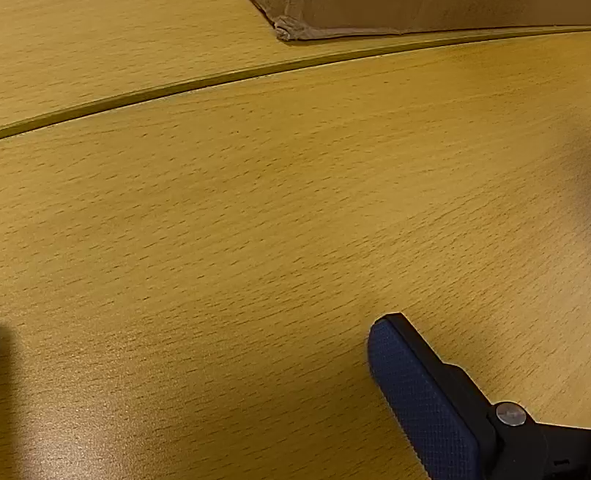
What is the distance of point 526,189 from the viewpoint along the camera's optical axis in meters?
0.175

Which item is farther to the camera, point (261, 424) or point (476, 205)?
point (476, 205)

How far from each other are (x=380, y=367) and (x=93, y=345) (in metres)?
0.076

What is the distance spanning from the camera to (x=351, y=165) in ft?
0.521

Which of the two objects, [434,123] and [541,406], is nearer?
[541,406]

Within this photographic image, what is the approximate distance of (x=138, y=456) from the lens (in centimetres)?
9.9

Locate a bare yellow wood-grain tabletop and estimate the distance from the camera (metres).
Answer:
(187, 193), 0.139 metres

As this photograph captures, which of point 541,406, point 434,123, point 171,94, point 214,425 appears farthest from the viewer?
point 434,123

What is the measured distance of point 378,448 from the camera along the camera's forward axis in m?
0.115

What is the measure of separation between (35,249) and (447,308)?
12.9cm

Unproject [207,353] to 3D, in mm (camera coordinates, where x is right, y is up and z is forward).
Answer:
(-22, -30, 117)

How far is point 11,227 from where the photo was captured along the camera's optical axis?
119 mm

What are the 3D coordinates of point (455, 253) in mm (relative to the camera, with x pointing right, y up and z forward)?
(56, -6, 151)

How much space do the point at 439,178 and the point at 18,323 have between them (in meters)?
0.150

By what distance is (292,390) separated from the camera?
4.63 inches

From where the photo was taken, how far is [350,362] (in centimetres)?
12.5

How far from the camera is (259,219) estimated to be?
0.140m
